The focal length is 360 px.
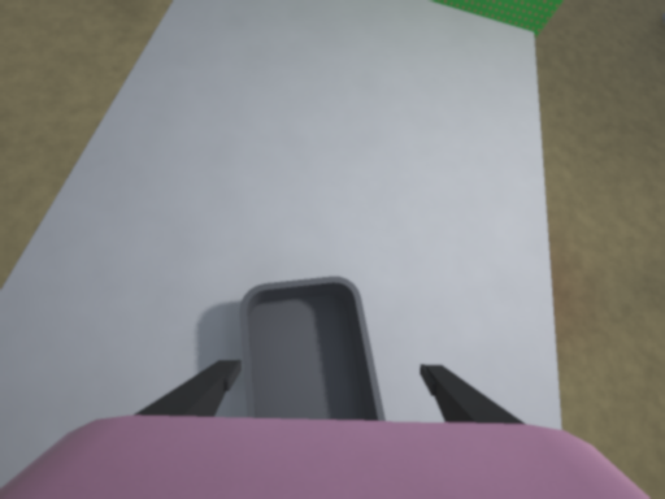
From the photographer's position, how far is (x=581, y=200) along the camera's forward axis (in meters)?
1.616

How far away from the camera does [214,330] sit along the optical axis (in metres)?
0.428

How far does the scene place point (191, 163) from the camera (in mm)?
509

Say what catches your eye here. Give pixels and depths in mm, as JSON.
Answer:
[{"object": "bin", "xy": [308, 352], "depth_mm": 433}]

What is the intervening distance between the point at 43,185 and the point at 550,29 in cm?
261.4

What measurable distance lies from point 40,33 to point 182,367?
5.899 feet

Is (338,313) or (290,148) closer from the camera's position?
(338,313)

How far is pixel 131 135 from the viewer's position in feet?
1.673

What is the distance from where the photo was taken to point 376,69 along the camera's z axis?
25.29 inches

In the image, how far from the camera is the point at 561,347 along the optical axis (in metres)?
1.323

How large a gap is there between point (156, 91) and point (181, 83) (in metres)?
0.039

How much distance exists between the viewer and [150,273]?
1.446ft

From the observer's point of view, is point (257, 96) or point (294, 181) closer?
point (294, 181)

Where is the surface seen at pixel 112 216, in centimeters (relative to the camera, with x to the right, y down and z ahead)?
(-28.0, -4.2, 46.1)

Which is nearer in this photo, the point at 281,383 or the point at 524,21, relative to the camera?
the point at 281,383

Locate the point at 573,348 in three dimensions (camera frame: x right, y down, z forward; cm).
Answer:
(88.3, 36.4, 132.9)

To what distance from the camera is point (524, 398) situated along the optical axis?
458mm

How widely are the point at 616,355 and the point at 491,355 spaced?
1.245 meters
